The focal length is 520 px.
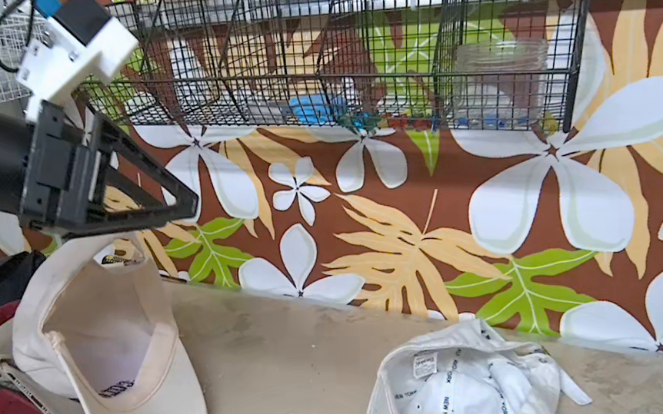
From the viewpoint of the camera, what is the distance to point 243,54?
0.74 metres

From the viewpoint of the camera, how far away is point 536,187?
65.5cm

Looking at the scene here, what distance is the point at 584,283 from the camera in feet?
2.19

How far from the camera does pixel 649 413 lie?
0.53 m

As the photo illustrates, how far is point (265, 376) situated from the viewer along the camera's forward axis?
62.7 centimetres

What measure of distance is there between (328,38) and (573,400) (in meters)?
0.49

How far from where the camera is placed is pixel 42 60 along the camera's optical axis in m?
0.34

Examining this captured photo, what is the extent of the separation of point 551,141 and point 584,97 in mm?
53

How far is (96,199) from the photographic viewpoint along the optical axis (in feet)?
1.01

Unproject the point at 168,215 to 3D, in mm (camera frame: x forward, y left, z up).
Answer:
(338, 107, -7)

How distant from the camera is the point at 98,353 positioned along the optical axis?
58.2 cm

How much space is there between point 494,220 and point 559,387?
214 mm

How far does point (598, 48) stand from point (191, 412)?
0.56 meters

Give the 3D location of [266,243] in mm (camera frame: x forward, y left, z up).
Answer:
(835, 107, -61)

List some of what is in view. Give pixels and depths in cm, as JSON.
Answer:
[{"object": "beige cap", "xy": [123, 363], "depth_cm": 57.8}]

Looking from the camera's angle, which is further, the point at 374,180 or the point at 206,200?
the point at 206,200

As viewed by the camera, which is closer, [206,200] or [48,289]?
[48,289]

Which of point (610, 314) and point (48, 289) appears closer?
point (48, 289)
